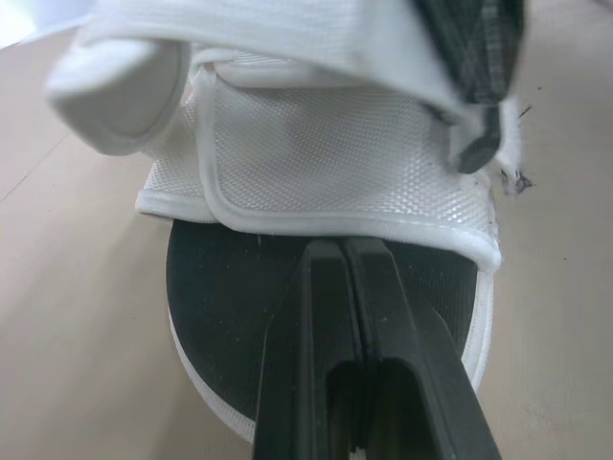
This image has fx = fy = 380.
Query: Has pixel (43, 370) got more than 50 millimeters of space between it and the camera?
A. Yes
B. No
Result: A
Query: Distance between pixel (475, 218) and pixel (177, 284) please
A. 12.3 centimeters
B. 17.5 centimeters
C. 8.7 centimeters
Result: C
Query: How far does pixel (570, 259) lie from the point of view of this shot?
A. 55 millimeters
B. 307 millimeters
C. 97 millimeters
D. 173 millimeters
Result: C
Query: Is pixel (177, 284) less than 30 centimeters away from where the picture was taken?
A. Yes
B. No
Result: A
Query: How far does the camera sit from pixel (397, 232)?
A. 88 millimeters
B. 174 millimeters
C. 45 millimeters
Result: A
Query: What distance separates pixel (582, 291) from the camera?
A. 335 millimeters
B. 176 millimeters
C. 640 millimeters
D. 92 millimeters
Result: D
